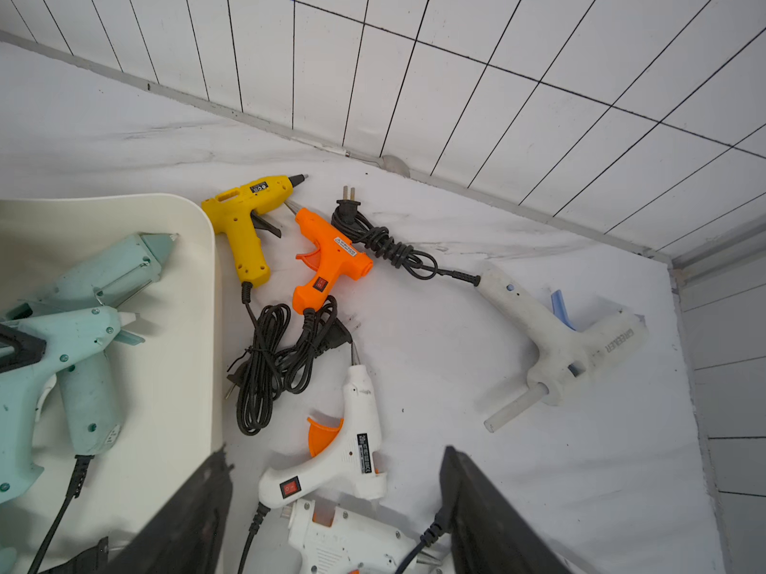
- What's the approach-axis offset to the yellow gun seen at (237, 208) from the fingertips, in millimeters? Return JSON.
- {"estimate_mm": 295}
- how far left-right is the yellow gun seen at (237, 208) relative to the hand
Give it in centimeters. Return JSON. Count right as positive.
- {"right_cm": -11.7}
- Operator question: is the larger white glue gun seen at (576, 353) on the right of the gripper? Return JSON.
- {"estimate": true}
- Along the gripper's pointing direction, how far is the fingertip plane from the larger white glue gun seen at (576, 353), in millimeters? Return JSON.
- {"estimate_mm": 200}
